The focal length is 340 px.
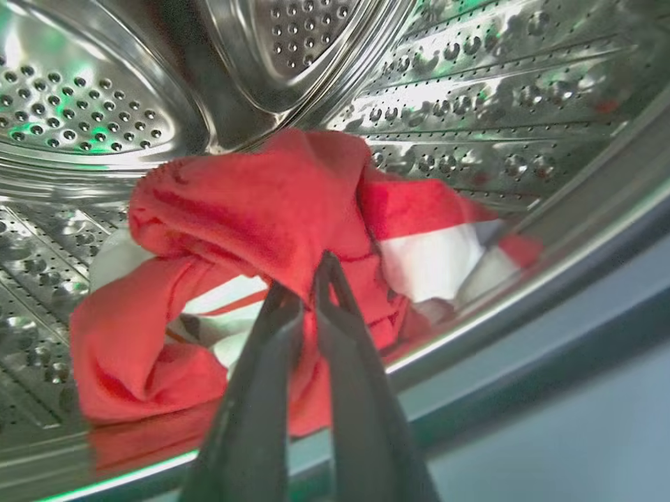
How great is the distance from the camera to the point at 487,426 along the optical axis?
0.425 ft

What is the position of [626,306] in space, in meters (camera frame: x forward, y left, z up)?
(0.115, -0.095, -0.018)

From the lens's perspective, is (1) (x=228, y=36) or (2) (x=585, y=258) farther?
(1) (x=228, y=36)

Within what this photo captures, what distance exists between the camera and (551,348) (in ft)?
0.417

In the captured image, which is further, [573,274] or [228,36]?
[228,36]

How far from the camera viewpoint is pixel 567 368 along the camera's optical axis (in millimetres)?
122

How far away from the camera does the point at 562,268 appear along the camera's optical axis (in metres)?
0.127

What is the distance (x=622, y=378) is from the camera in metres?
0.112

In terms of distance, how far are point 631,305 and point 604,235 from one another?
0.96 inches

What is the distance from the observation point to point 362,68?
0.347m

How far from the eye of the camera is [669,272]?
0.355 ft

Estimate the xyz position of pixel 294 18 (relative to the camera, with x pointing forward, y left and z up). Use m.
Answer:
(0.295, 0.036, 0.205)

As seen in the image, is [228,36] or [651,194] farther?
[228,36]

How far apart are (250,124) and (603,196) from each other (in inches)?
12.83

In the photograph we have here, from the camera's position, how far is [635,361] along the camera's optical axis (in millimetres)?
111

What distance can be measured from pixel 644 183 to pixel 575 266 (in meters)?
0.036
